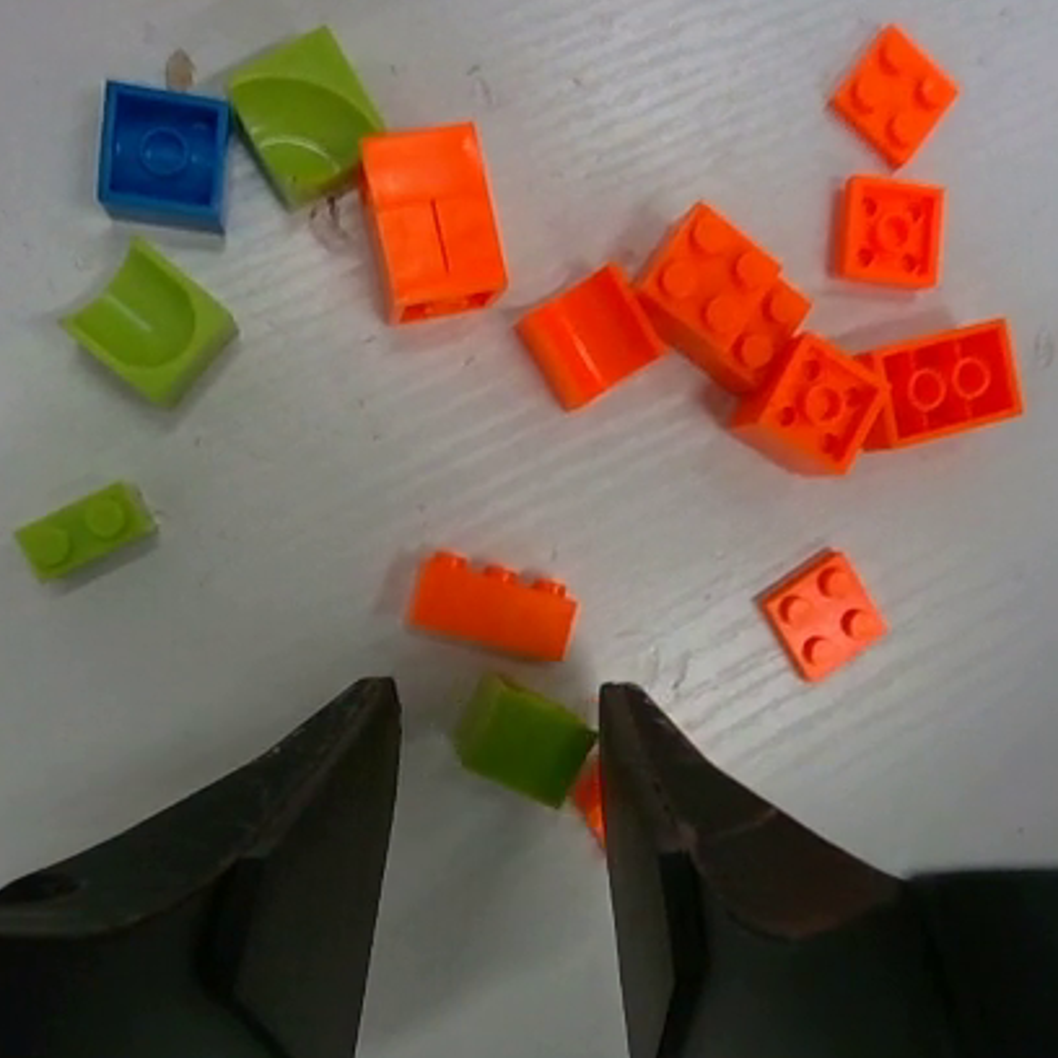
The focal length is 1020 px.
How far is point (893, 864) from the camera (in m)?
0.174
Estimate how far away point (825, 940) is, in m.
0.043
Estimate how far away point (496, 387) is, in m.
0.154
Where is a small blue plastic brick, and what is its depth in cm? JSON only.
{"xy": [162, 138], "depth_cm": 13.5}
